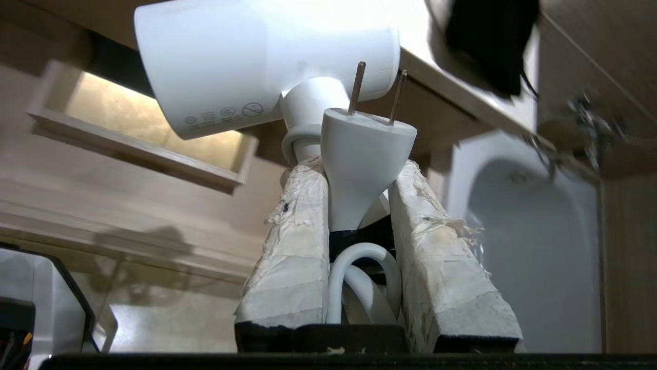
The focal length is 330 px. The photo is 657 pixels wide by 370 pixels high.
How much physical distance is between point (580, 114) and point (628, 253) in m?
0.580

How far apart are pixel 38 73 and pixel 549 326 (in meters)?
1.550

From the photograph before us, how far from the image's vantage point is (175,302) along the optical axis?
0.976 metres

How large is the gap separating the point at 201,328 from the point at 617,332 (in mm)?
1323

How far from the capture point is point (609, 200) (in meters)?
1.177

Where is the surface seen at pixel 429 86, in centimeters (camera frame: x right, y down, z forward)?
(15.6, -15.5, 50.6)

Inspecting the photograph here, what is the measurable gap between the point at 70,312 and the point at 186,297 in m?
0.337

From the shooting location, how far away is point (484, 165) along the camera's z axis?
0.867m

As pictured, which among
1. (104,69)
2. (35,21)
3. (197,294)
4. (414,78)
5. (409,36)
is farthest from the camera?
(197,294)

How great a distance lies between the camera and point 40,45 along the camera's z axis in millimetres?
697

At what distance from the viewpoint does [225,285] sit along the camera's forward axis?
1060mm

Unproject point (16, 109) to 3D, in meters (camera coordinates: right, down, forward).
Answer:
(-0.637, -0.157, 0.664)

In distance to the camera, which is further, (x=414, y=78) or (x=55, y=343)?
(x=55, y=343)

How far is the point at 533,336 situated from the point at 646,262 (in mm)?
432

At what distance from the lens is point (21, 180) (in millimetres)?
653

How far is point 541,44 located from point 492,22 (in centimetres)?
36.5

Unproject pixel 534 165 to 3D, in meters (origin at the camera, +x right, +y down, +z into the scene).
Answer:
(0.626, -0.064, 0.992)

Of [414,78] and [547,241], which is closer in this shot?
[414,78]

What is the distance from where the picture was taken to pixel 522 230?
120.3 cm

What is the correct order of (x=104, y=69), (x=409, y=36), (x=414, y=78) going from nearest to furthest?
1. (x=409, y=36)
2. (x=414, y=78)
3. (x=104, y=69)

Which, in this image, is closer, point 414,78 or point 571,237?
point 414,78

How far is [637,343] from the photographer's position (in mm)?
1005

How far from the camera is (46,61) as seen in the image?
0.696 m
